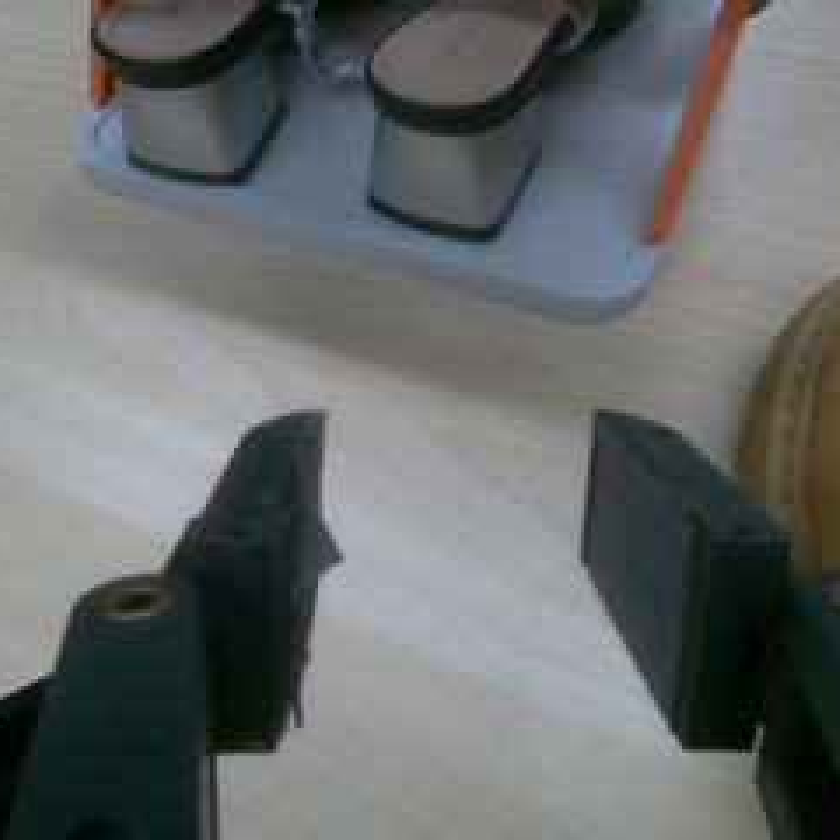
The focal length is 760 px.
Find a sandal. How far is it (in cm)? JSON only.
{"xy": [180, 47], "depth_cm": 24.9}
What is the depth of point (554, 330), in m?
0.26
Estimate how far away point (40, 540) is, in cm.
23.6
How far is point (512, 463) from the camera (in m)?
0.23
